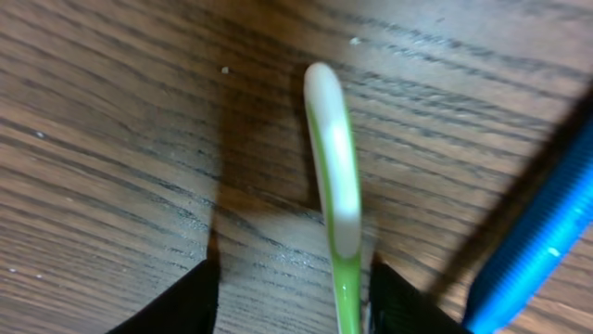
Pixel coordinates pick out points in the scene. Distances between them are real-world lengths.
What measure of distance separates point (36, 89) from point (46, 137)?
0.013 meters

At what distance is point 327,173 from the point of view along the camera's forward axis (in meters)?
0.077

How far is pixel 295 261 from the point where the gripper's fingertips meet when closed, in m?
0.004

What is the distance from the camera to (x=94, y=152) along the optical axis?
85 mm

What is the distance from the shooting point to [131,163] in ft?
0.282

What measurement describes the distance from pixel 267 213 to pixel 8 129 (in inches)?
3.00

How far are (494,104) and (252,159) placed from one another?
0.065 metres

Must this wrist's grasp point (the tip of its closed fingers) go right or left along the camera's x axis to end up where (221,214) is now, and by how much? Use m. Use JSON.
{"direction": "left", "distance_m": 0.022}

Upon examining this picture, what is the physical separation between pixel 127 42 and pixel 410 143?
0.077 m

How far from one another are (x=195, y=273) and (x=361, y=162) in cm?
5.4

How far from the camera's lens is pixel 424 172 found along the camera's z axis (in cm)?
8.4

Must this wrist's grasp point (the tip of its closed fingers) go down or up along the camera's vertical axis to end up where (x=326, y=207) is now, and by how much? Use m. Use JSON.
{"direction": "up", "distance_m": 0.023}

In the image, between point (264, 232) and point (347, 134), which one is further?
point (264, 232)

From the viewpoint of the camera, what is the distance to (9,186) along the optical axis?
0.296 feet

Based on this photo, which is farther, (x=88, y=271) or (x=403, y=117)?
(x=88, y=271)

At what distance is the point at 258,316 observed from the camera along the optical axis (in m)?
0.107

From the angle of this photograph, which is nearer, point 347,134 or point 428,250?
point 347,134

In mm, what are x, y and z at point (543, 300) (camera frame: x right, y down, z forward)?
(83, 44, 101)

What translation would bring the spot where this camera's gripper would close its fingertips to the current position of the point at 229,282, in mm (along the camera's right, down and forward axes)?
(-22, 5, 6)

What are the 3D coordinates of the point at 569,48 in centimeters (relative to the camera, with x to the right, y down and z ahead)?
(6.5, -2.9, 7.2)

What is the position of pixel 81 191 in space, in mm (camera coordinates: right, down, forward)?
(-66, 7, 90)

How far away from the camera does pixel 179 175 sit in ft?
0.285

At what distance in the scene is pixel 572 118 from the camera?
78 millimetres

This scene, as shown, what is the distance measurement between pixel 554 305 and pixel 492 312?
0.042 m

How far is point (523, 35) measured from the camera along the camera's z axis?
7.1 cm
